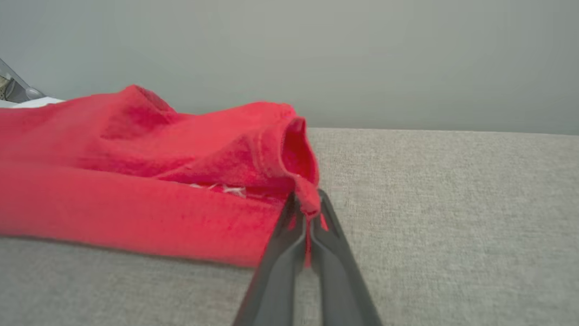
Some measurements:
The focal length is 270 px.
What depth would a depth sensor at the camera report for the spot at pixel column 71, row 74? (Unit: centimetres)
about 45.9 cm

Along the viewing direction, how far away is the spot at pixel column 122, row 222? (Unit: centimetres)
about 15.4 cm

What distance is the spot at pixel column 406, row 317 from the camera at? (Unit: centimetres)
about 11.9 cm

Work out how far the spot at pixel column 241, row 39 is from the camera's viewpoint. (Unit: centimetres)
about 34.8 cm

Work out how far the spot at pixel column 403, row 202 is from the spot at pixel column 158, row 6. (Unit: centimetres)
about 36.3 cm

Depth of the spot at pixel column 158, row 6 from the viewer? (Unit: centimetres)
about 33.5 cm

